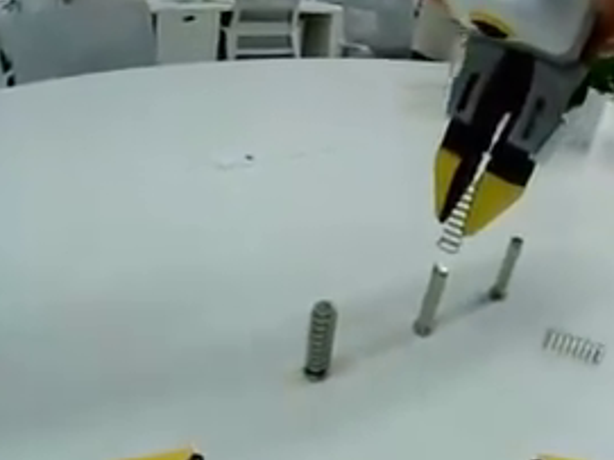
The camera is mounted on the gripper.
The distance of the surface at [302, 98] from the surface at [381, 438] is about 73 centimeters.
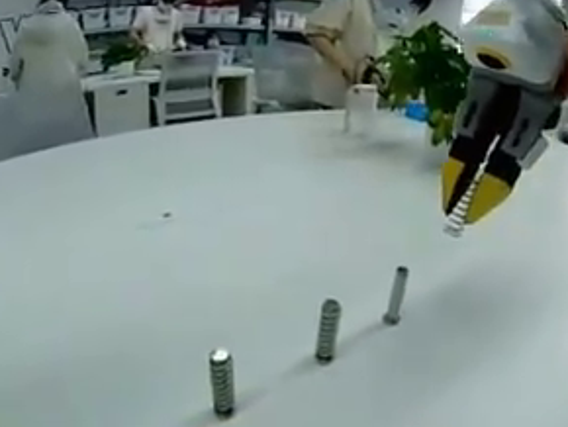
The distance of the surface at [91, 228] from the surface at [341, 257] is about 35 centimeters.
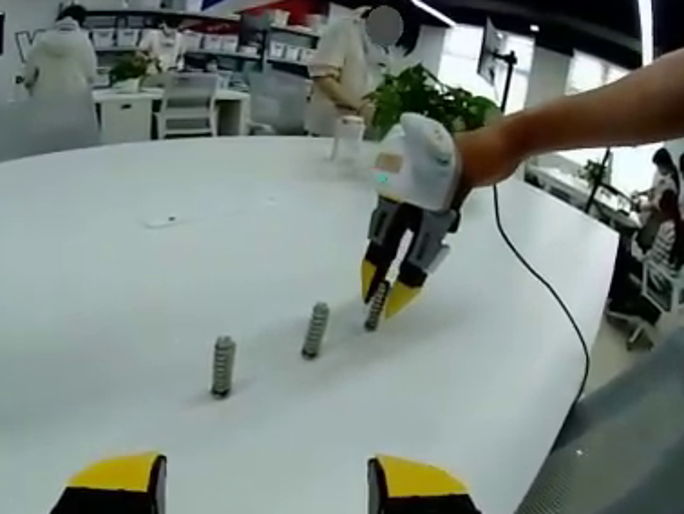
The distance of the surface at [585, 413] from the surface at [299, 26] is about 645 centimeters.
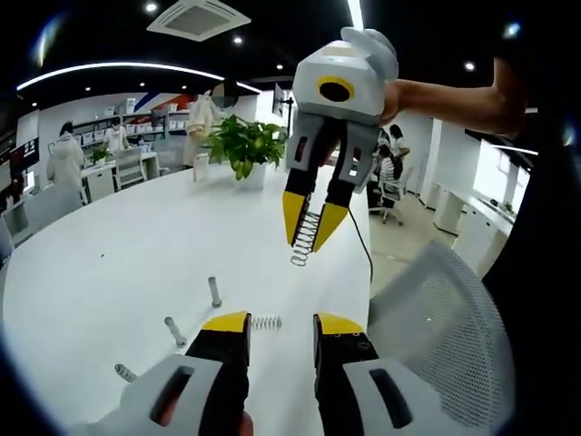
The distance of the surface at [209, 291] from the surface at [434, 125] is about 550 centimeters.
